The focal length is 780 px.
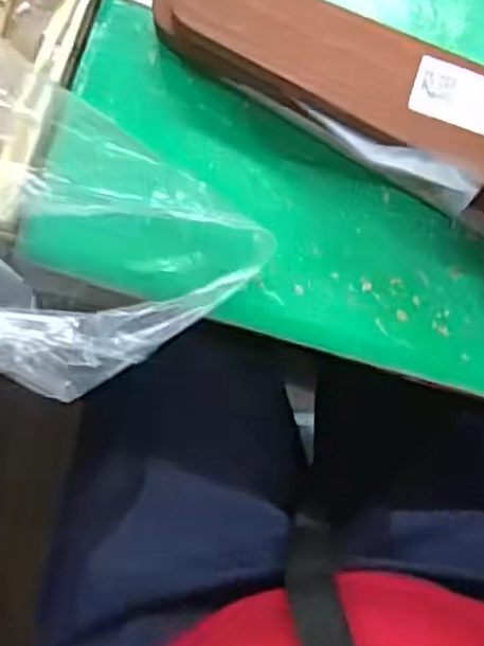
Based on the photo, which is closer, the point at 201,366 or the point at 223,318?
the point at 223,318

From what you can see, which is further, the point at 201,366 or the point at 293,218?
the point at 201,366

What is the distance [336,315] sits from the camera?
40.5cm

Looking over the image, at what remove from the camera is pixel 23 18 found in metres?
0.417

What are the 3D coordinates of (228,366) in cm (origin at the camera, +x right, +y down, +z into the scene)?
(-0.9, 3.1, 56.3)

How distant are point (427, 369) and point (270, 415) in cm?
18.8

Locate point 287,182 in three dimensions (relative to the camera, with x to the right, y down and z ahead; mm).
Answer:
(25, -75, 417)

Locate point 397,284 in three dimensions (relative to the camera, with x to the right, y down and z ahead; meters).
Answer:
(0.082, -0.020, 0.404)

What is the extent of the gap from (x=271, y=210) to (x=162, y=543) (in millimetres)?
229

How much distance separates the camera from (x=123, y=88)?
0.414m

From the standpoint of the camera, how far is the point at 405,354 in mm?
403

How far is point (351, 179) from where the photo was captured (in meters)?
0.418

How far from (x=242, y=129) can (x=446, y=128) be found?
0.110 meters

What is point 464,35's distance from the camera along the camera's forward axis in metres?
0.418

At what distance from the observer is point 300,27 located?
0.378 meters

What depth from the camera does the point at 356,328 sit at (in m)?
0.404

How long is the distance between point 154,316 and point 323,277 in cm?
9.0

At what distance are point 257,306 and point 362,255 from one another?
0.203ft

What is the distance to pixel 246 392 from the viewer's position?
1.858 ft

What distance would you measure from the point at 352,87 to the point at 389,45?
28 mm
